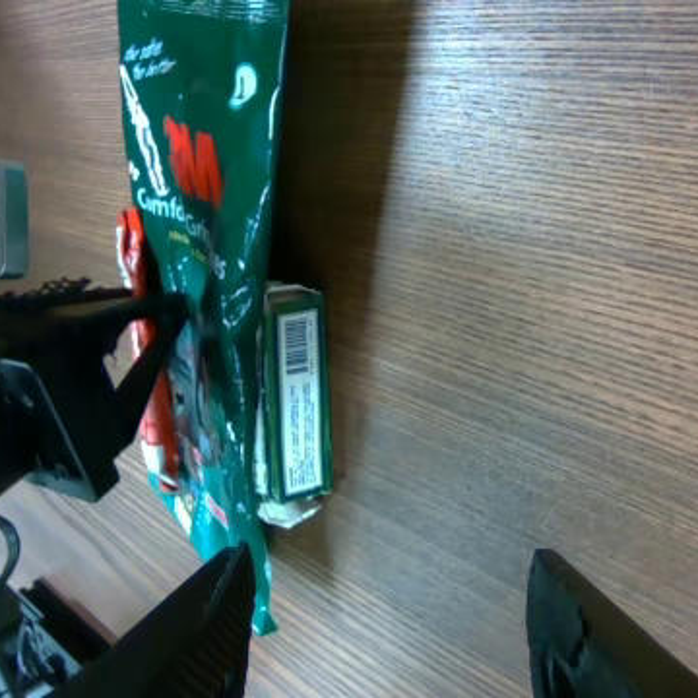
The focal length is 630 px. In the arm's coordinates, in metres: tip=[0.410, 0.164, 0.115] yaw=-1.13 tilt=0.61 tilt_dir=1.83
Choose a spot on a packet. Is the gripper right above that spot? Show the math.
Packet: at (198, 47)
Going straight down, the gripper lands at: (624, 355)
Error right in the picture ≈ -0.154 m
Error up in the picture ≈ 0.094 m
Picture right, in the arm's axes = (cos(yaw), sin(yaw)) = (cos(-1.13), sin(-1.13)) = (0.427, -0.904)
Picture up, in the arm's axes = (-sin(yaw), cos(yaw)) = (0.904, 0.427)
Move = error right · picture right + error up · picture up = -0.154 · (0.427, -0.904) + 0.094 · (0.904, 0.427) = (0.019, 0.179) m
Goal = tip + move = (0.410, 0.164) + (0.019, 0.179) = (0.429, 0.343) m
Distance to move = √(0.019² + 0.179²) = 0.180 m
Lined up (within 0.02 m)? 0.180 ≥ 0.02, so no
